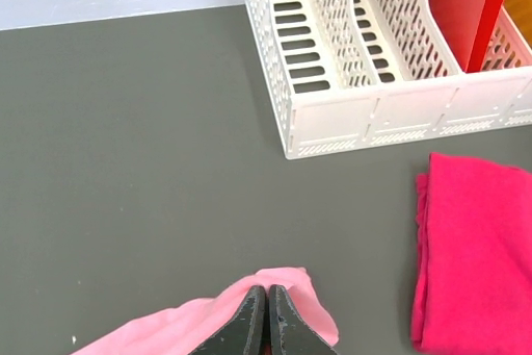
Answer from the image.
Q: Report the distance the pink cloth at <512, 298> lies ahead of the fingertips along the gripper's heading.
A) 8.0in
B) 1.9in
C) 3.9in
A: C)
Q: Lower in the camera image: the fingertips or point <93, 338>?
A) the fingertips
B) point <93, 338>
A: B)
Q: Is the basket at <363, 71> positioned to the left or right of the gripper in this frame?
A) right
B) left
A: A)
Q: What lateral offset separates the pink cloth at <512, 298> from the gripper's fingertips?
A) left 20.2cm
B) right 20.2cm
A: B)
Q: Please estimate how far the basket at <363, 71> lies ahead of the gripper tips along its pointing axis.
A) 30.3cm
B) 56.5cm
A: A)
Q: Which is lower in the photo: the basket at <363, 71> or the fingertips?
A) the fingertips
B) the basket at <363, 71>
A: A)
